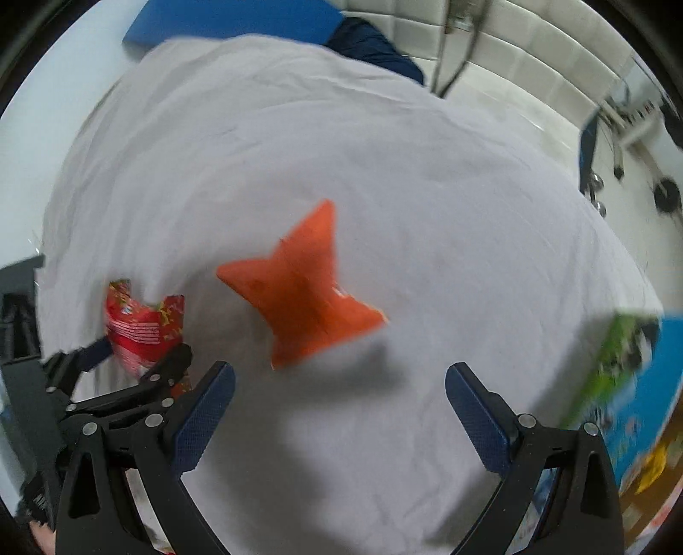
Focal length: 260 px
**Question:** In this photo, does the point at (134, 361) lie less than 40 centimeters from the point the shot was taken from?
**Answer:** Yes

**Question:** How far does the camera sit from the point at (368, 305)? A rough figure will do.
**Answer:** 17 centimeters

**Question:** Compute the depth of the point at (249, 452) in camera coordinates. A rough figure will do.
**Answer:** 18 centimeters

